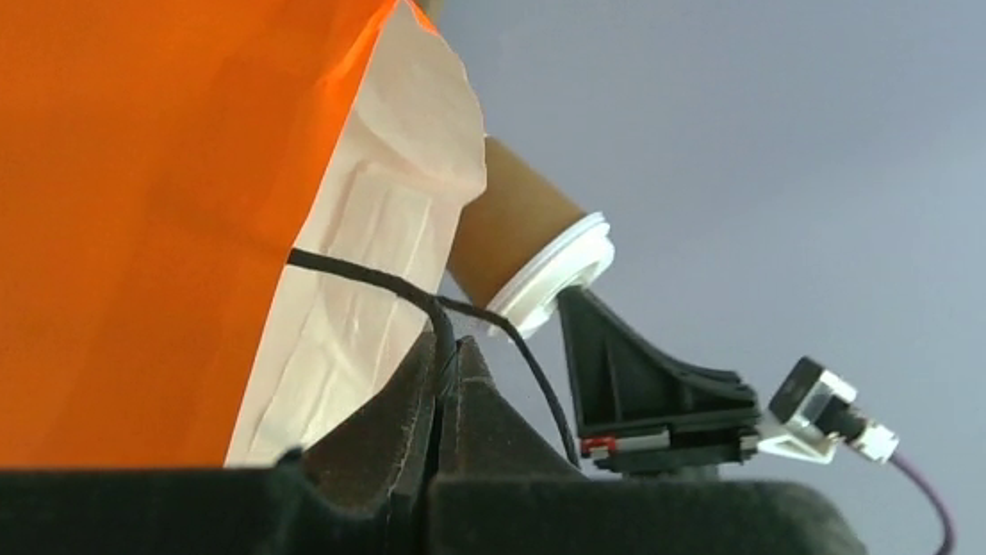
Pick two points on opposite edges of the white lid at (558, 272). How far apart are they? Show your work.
Real size ≈ 6.9 cm
Edges: (507, 317), (608, 229)
Size in pixels = √((608 − 507)² + (317 − 229)²) = 134 px
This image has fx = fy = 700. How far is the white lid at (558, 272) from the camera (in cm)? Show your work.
Distance from the camera = focal length × real size / size in pixels = 700 × 6.9 / 134 = 36.0 cm
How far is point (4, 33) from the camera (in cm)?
18.0
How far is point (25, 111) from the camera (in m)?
0.18
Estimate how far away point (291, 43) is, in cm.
18.7
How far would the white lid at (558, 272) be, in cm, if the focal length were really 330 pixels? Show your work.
Distance from the camera = focal length × real size / size in pixels = 330 × 6.9 / 134 = 17.0 cm
